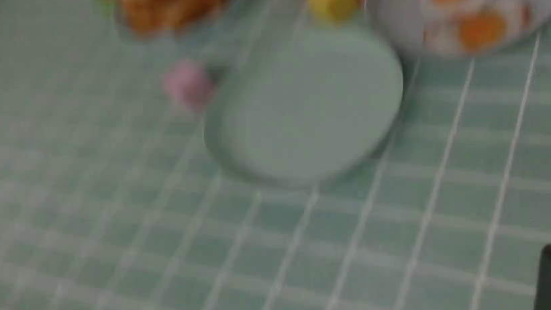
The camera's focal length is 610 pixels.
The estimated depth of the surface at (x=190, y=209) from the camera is 52.6 cm.
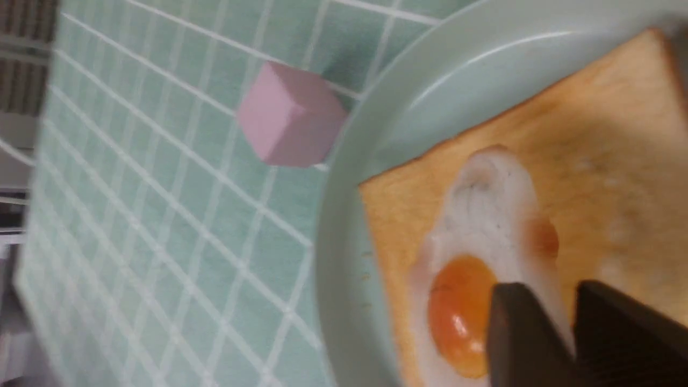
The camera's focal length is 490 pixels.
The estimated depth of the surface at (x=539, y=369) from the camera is 8.5 cm.
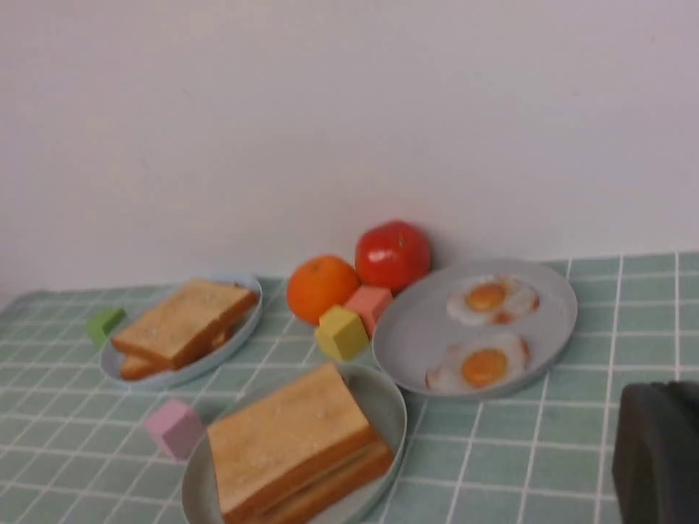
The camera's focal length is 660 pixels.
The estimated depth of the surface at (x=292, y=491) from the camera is 46.7 cm.
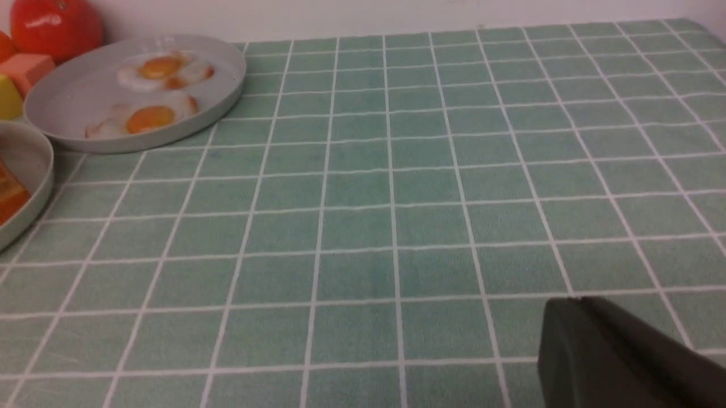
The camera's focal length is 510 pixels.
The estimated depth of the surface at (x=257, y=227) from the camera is 34.1 cm.
